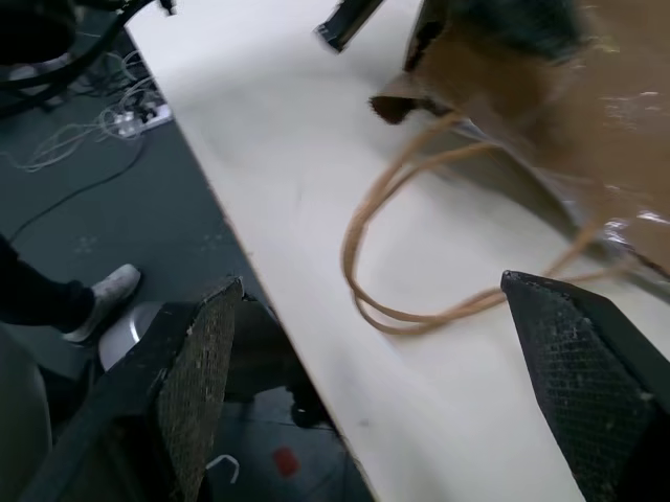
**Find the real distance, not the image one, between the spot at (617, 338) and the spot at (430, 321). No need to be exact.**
About 0.13 metres.

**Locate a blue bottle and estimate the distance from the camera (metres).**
Not visible.

